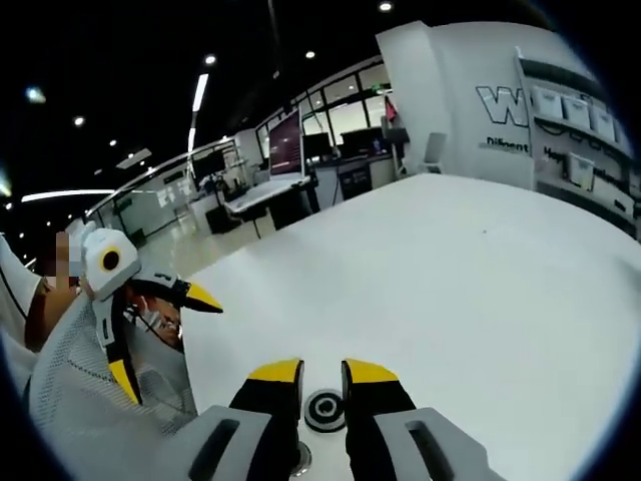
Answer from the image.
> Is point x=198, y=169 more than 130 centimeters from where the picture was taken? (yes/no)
yes
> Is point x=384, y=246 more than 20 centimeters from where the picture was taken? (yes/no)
yes
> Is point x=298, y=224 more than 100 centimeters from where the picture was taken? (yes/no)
no
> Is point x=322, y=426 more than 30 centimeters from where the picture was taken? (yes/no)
no
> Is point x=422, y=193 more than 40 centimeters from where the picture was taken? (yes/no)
yes
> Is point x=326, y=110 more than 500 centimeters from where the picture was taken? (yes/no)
no
